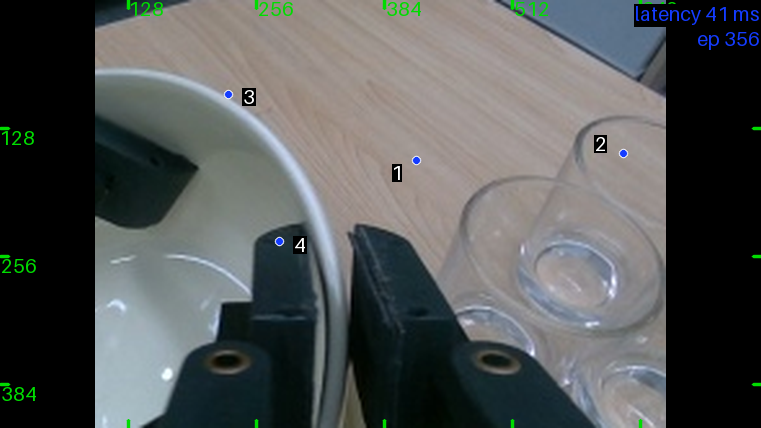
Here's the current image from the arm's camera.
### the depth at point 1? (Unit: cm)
36.4

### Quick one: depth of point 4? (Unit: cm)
8.8

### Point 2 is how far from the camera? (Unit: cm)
28.3

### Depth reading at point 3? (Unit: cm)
37.3

